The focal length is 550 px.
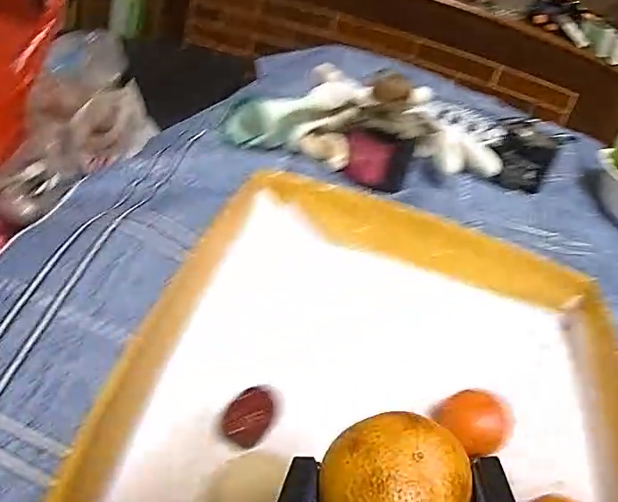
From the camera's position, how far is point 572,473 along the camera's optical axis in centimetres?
24.0

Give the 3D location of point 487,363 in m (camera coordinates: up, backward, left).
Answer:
(-0.064, -0.297, -0.102)

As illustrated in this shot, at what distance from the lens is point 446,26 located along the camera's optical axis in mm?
1162

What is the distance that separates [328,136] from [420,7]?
881 mm

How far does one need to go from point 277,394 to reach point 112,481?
8.7cm

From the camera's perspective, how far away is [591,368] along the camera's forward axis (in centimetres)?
29.0

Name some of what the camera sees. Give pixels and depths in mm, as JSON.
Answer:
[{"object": "yellow-rimmed white tray", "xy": [400, 239], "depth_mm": 340}]

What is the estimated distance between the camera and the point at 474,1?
3.934 ft

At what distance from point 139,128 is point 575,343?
87.8cm

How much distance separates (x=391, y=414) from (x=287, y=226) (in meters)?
0.240

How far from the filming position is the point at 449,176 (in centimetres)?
47.8

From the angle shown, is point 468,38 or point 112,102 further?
point 468,38

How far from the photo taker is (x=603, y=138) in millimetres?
1210

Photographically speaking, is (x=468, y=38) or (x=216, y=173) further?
(x=468, y=38)

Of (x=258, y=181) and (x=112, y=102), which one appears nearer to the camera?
(x=258, y=181)

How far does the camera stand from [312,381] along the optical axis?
25.9 cm

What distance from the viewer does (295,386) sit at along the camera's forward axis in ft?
0.834

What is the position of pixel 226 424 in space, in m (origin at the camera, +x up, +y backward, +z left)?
(-0.070, -0.215, 0.035)
